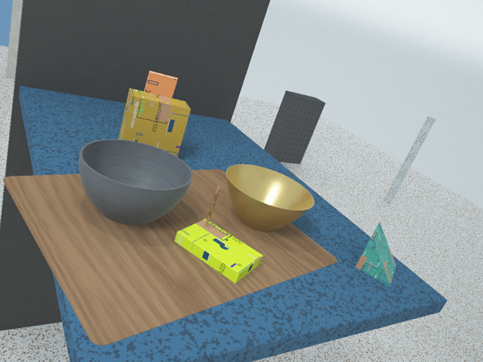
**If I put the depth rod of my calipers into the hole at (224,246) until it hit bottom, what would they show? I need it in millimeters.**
3 mm

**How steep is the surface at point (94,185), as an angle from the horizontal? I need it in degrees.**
79°

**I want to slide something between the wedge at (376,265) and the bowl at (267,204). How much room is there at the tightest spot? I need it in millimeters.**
102 mm

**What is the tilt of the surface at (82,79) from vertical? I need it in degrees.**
0°

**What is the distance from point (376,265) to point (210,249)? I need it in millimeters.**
278 mm

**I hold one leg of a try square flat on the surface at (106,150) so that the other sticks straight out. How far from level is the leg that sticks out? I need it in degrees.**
9°

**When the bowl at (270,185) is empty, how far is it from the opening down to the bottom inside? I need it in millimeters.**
62 mm

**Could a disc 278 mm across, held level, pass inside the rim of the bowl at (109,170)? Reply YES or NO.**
NO

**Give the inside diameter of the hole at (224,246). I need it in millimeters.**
14 mm

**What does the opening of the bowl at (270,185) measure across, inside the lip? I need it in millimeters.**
151 mm

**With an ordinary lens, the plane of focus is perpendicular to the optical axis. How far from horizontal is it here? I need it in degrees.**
68°

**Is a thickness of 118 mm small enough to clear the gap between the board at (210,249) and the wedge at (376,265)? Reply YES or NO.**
YES

